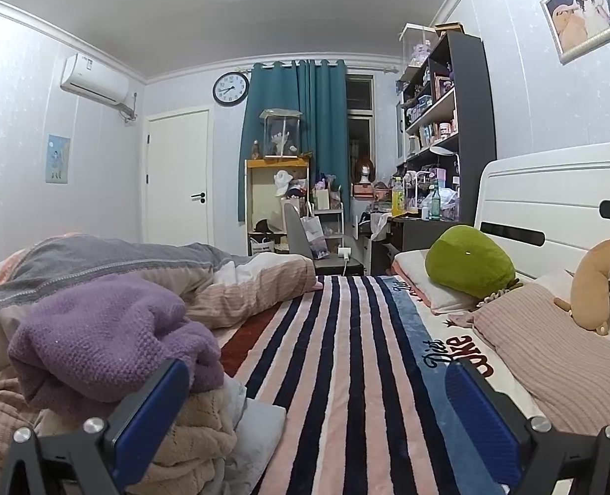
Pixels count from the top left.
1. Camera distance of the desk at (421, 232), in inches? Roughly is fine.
63 inches
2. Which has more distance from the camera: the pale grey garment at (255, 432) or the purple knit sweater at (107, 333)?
The pale grey garment
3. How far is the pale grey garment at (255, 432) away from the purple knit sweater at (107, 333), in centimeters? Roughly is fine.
29 centimeters
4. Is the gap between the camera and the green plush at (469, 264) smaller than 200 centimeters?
Yes
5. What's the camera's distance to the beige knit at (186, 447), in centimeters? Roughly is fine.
23 centimeters
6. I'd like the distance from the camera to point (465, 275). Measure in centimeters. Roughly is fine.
92 centimeters
